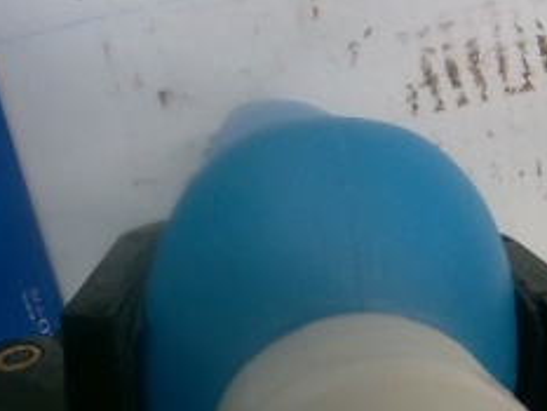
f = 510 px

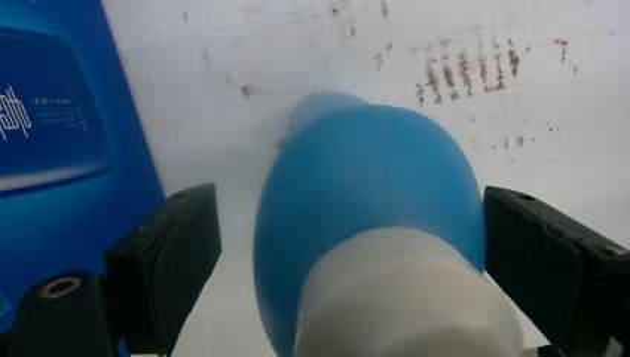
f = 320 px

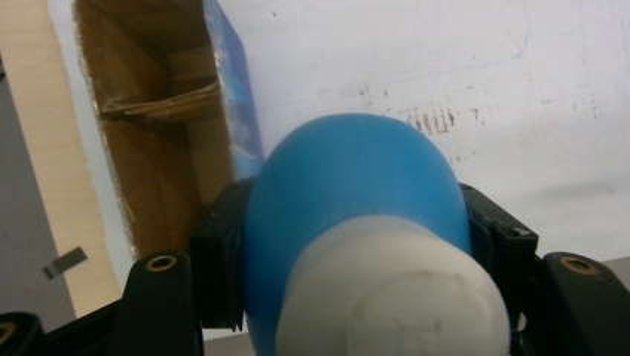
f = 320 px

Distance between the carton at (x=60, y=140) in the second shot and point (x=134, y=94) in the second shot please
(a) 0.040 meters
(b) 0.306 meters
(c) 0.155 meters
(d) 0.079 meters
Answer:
d
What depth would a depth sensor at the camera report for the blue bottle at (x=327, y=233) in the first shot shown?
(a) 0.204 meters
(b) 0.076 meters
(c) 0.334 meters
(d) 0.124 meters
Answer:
b
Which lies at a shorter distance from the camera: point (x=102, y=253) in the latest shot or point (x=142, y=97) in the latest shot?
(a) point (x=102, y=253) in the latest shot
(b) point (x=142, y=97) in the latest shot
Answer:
b
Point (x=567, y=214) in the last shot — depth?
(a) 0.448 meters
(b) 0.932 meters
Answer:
a
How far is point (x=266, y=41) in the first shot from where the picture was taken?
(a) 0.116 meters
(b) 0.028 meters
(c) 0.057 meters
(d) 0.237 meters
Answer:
d
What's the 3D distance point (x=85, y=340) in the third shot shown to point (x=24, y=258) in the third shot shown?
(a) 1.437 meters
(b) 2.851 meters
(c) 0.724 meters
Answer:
a
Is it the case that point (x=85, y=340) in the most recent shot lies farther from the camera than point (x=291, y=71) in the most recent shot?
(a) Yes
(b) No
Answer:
b
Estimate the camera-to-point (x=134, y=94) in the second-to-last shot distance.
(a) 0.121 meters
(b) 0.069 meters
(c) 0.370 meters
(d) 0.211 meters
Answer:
d
